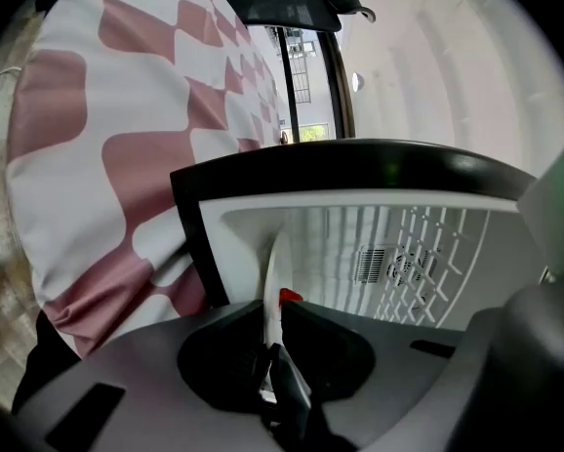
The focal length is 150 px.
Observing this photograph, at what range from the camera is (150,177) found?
0.275ft

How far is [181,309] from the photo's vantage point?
99mm

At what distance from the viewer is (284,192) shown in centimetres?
6.8

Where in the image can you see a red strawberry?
(290, 296)

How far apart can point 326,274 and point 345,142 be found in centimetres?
30.7

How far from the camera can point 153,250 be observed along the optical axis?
8.1cm

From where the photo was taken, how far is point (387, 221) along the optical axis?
0.247m

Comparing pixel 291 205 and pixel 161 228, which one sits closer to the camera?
pixel 291 205

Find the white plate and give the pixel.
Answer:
[273, 275]

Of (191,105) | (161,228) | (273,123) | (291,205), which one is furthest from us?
(273,123)

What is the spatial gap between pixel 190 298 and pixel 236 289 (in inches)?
1.76

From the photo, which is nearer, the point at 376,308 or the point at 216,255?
the point at 216,255

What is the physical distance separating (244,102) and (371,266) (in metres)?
0.412

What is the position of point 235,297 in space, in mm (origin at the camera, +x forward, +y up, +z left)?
(120, -64, 41)

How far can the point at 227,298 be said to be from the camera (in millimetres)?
121

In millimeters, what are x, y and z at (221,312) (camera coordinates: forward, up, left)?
(73, -50, 35)

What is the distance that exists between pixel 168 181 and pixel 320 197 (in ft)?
0.389

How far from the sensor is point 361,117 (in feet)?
1.857

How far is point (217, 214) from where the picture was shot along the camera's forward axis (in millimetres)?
82
